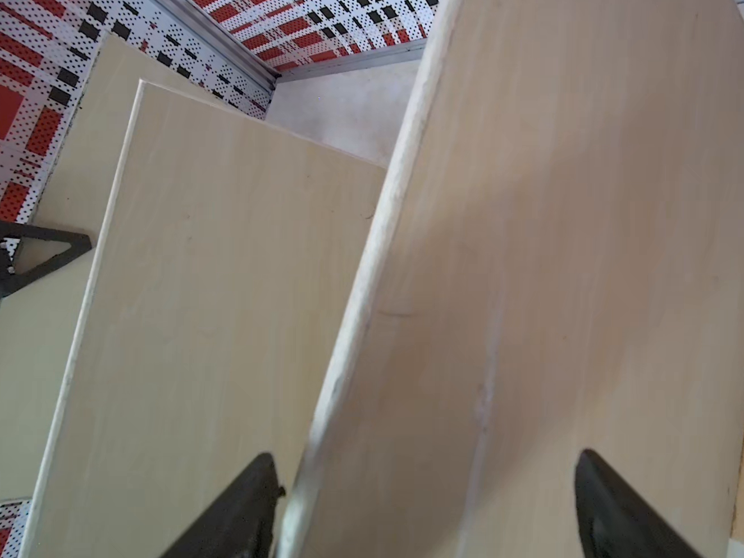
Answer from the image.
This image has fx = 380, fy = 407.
Q: pointing at the wooden board at (555, 307): required horizontal and vertical move
A: Right 1.8 in; up 0.7 in
Q: How far forward along the tool axis does the wooden board at (555, 307) sit relative to the gripper's fingertips?
A: 1.9 in
